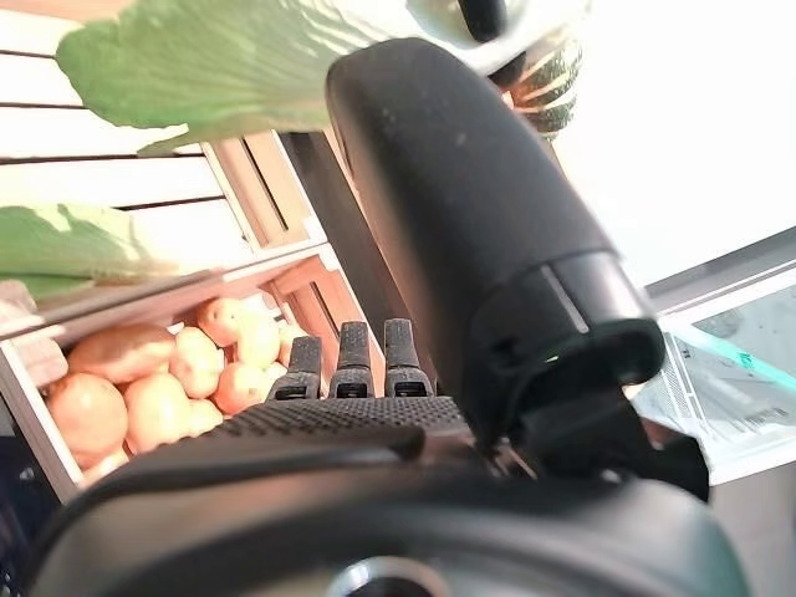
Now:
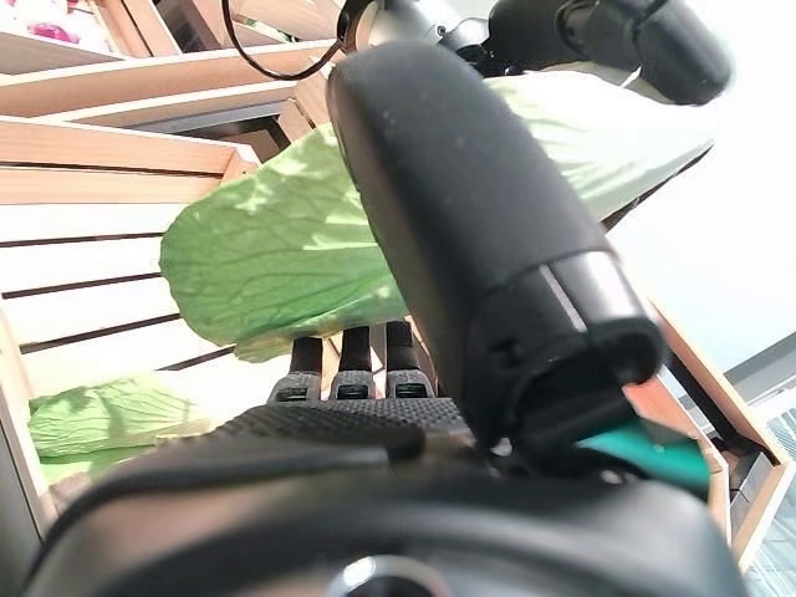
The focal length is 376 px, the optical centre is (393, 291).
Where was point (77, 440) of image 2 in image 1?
[12, 258]
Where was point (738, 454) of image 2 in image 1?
hidden
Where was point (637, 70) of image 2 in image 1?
out of view
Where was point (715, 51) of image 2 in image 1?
out of view
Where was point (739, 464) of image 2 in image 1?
hidden
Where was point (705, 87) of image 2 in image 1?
out of view
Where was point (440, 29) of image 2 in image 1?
out of view
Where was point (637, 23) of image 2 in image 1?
out of view
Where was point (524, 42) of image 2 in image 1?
out of view
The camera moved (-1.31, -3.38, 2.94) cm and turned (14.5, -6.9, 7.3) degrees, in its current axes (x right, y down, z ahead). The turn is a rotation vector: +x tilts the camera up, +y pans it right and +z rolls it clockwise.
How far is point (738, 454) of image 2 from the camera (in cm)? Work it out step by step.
Same point in image 1: hidden, so can't triangulate
Estimated depth ≈ 61.8 cm
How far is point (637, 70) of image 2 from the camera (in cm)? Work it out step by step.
Same point in image 1: out of view, so can't triangulate
Estimated depth ≈ 15.7 cm
